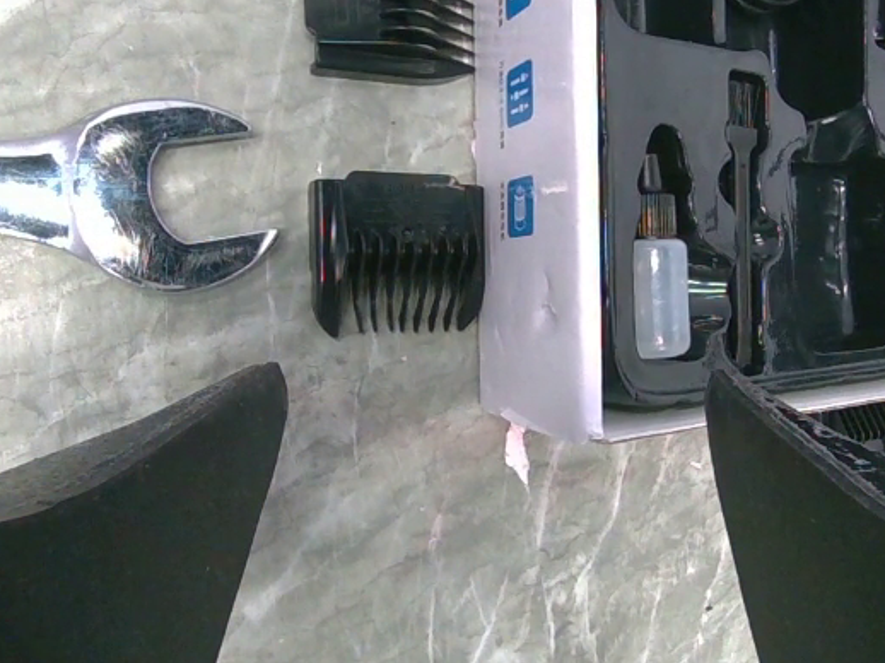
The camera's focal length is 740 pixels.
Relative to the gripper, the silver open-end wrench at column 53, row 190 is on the left.
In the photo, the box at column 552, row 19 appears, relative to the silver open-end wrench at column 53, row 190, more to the right.
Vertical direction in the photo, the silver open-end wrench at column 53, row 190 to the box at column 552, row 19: up.
